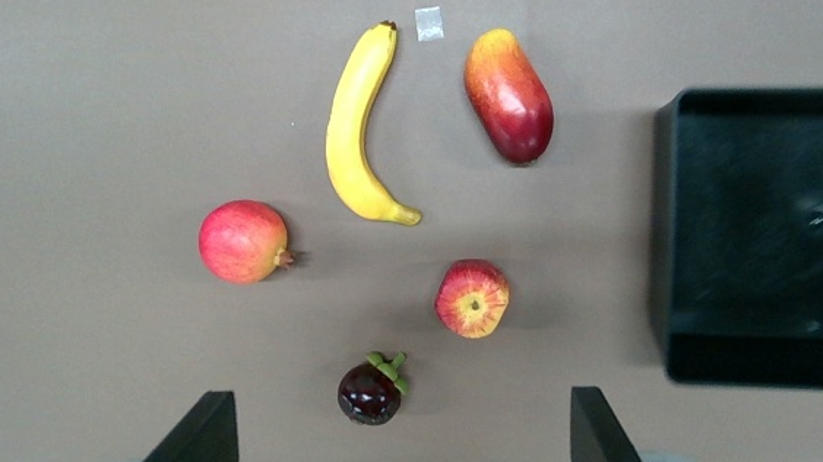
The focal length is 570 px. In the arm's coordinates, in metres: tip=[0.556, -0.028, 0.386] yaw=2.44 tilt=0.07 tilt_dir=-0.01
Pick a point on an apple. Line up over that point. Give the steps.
Apple: at (472, 297)
Spot straight below the gripper: (453, 199)
Gap right in the image ≈ 0.018 m
Gap up in the image ≈ -0.079 m
Image right, in the arm's axes = (cos(yaw), sin(yaw)) = (cos(2.44), sin(2.44)) = (-0.764, 0.645)
Image up, in the arm's axes = (-sin(yaw), cos(yaw)) = (-0.645, -0.764)
Move = gap right * image right + gap up * image up = 0.018 * (-0.764, 0.645) + (-0.079) * (-0.645, -0.764) = (0.037, 0.072) m
Goal = tip + move = (0.556, -0.028) + (0.037, 0.072) = (0.593, 0.044) m
Distance to move = sqrt(0.037^2 + 0.072^2) = 0.081 m
Lined up before the move (within 0.02 m)? 0.081 >= 0.02, so no
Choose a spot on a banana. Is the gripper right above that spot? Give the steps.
Banana: at (358, 187)
Spot straight below the gripper: (453, 199)
Gap right in the image ≈ -0.086 m
Gap up in the image ≈ 0.016 m
Image right, in the arm's axes = (cos(yaw), sin(yaw)) = (cos(2.44), sin(2.44)) = (-0.764, 0.645)
Image up, in the arm's axes = (-sin(yaw), cos(yaw)) = (-0.645, -0.764)
Move = gap right * image right + gap up * image up = -0.086 * (-0.764, 0.645) + 0.016 * (-0.645, -0.764) = (0.055, -0.068) m
Goal = tip + move = (0.556, -0.028) + (0.055, -0.068) = (0.611, -0.096) m
Distance to move = sqrt(0.055^2 + (-0.068)^2) = 0.087 m
Lined up (within 0.02 m)? 0.087 >= 0.02, so no
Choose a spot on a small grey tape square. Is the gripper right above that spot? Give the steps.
Small grey tape square: at (427, 16)
Spot straight below the gripper: (453, 199)
Gap right in the image ≈ -0.022 m
Gap up in the image ≈ 0.173 m
Image right, in the arm's axes = (cos(yaw), sin(yaw)) = (cos(2.44), sin(2.44)) = (-0.764, 0.645)
Image up, in the arm's axes = (-sin(yaw), cos(yaw)) = (-0.645, -0.764)
Move = gap right * image right + gap up * image up = -0.022 * (-0.764, 0.645) + 0.173 * (-0.645, -0.764) = (-0.095, -0.146) m
Goal = tip + move = (0.556, -0.028) + (-0.095, -0.146) = (0.461, -0.174) m
Distance to move = sqrt((-0.095)^2 + (-0.146)^2) = 0.174 m
Lined up (within 0.02 m)? 0.174 >= 0.02, so no
